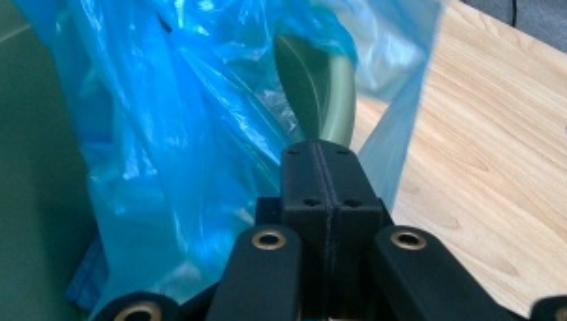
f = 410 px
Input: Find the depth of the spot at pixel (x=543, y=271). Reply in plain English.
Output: Roughly 0.301 metres from the viewpoint.
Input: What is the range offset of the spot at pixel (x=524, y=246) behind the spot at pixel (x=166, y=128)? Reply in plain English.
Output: 0.172 metres, approximately.
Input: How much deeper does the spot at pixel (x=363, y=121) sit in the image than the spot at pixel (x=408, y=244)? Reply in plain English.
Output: Around 0.321 metres deeper.
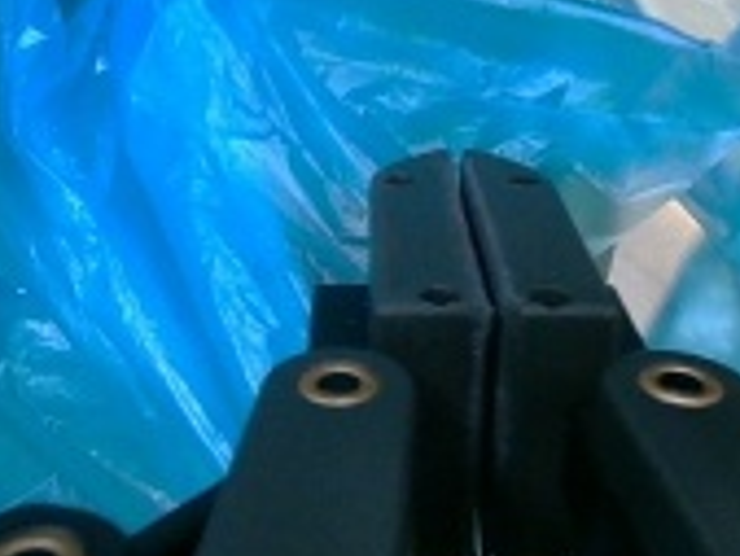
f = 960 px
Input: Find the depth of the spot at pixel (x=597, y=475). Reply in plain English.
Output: Roughly 0.073 metres from the viewpoint.
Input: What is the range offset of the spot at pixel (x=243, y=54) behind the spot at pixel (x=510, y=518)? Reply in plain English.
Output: 0.053 metres, approximately.
